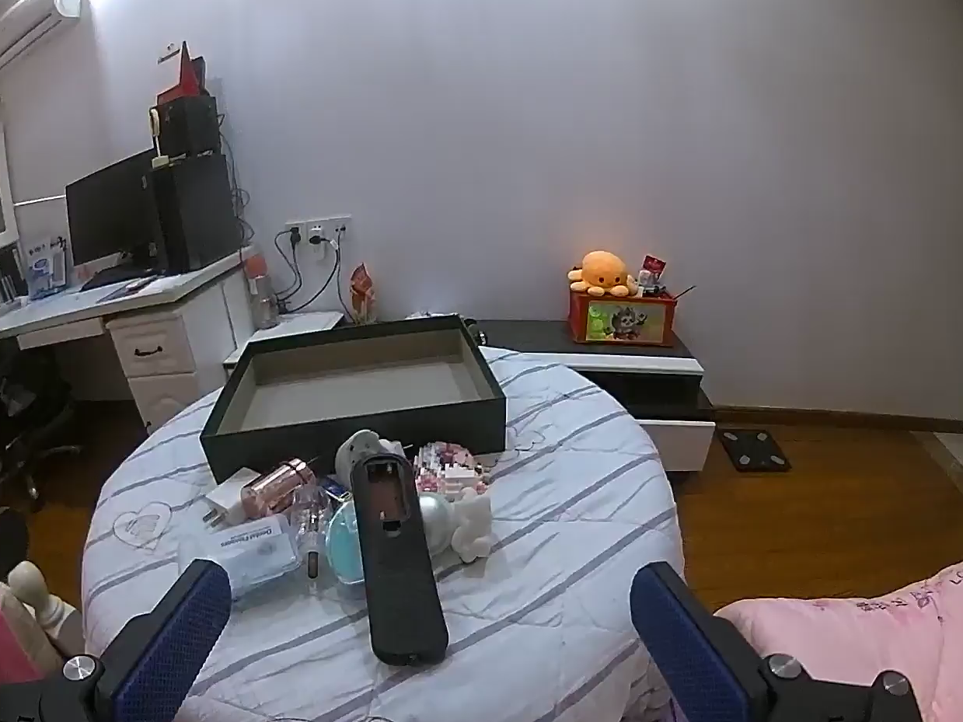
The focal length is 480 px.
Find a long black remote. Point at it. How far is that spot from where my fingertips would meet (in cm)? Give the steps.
Where the fingertips would meet: pixel (431, 563), depth ≈ 12.9 cm
Long black remote: pixel (403, 601), depth ≈ 27.4 cm
Forward = object depth − fingertip depth = 27.4 − 12.9 = 14.5 cm
Right of the fingertips ≈ -1.5 cm
Down from the fingertips ≈ 6.5 cm
Total distance = √(forward² + right² + down²) = √(14.5² + (-1.5)² + 6.5²) = 16.0 cm
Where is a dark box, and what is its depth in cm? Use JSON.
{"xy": [412, 380], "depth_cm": 58.0}
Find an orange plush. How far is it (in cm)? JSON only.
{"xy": [601, 271], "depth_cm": 130.4}
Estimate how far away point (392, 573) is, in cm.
28.6
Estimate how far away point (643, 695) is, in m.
0.298
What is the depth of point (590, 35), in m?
1.061
